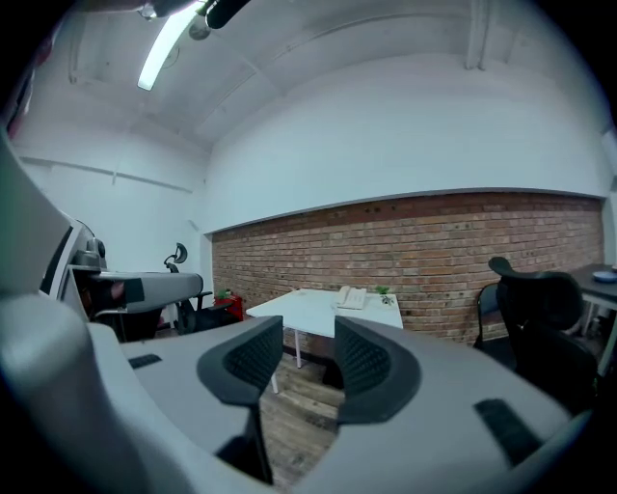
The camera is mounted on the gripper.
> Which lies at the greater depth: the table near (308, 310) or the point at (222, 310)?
Probably the point at (222, 310).
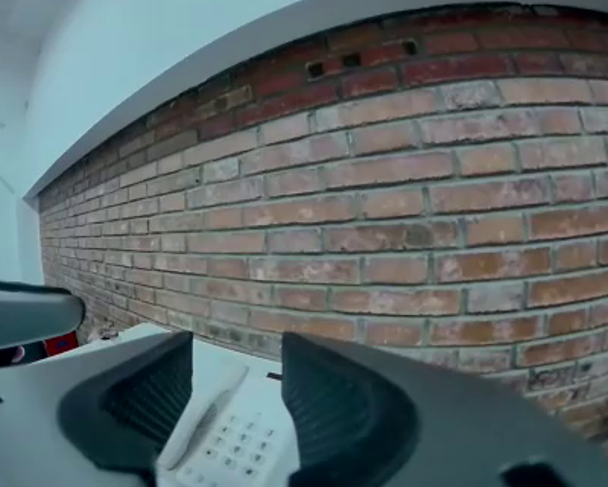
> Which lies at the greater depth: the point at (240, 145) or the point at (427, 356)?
Probably the point at (240, 145).
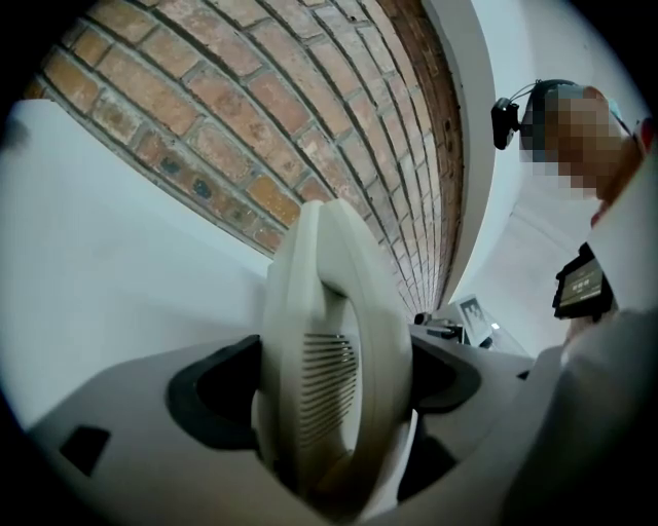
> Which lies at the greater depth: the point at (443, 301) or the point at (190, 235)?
Probably the point at (443, 301).
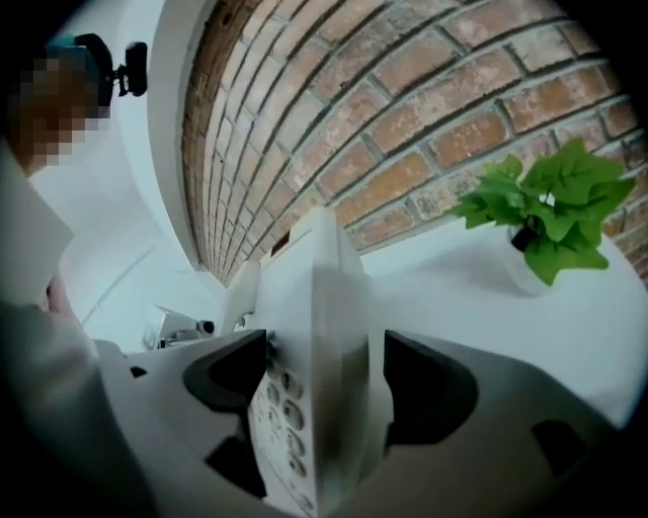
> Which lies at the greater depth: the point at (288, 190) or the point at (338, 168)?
Probably the point at (288, 190).
